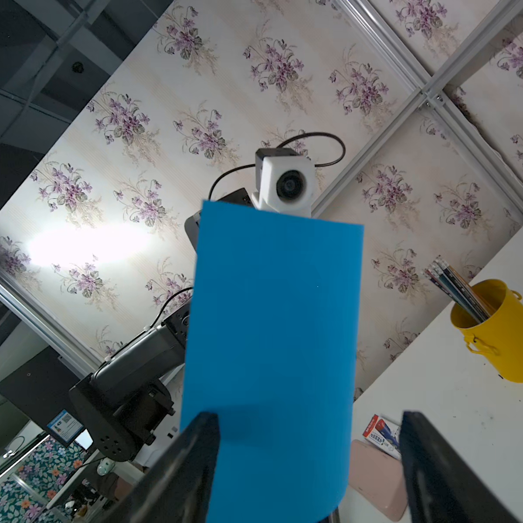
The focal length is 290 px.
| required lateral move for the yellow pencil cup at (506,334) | Right |
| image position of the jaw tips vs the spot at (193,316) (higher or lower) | Lower |
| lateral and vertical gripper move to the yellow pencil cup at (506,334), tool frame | Right by 28.0 cm; down by 18.1 cm |
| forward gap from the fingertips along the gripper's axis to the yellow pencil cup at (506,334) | 26.2 cm |
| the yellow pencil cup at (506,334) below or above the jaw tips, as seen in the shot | Above |
